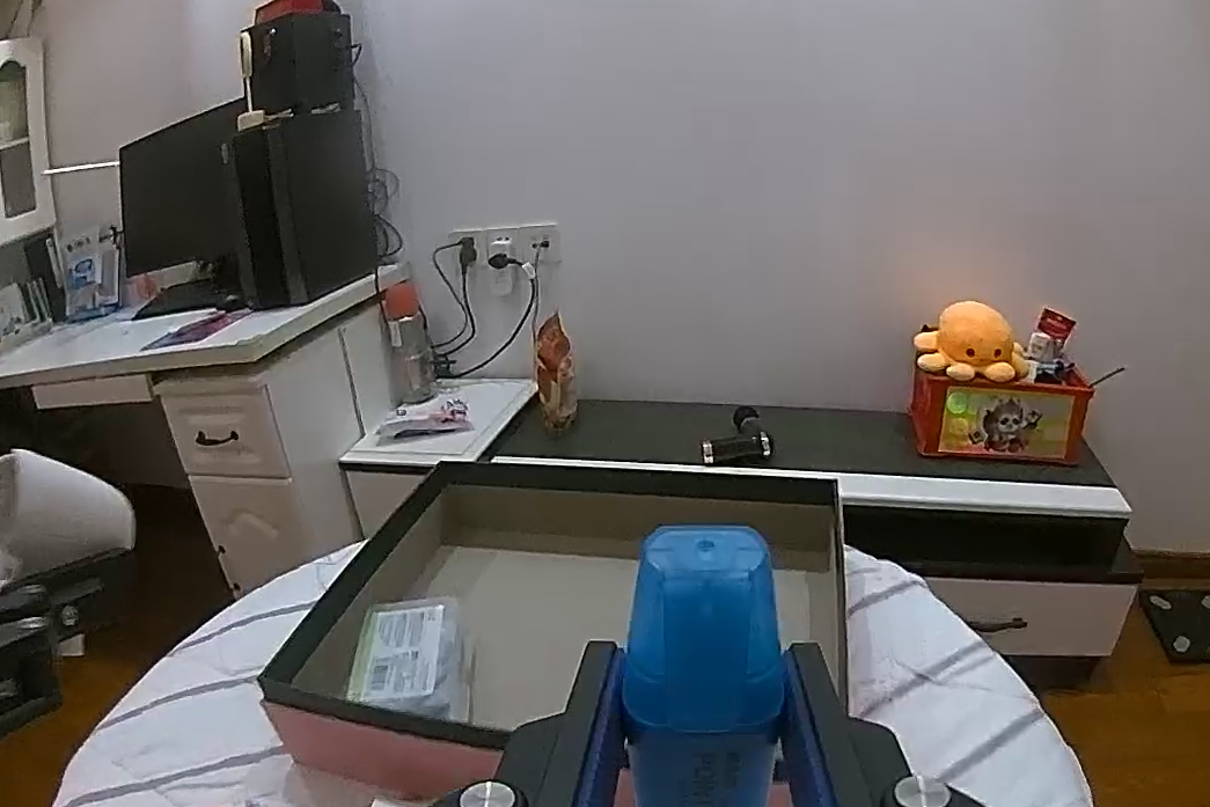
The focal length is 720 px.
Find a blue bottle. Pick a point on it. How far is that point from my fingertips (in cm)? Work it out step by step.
Where the fingertips would meet: pixel (703, 684), depth ≈ 12.9 cm
Blue bottle: pixel (701, 674), depth ≈ 9.7 cm
Ahead = object depth - fingertip depth = 9.7 - 12.9 = -3.2 cm
Right of the fingertips ≈ -0.1 cm
Down from the fingertips ≈ -1.1 cm
Straight-line distance = √(ahead² + right² + down²) = √((-3.2)² + (-0.1)² + (-1.1)²) = 3.4 cm
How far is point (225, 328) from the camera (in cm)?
108.7
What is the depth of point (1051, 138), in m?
1.141
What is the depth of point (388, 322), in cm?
136.9
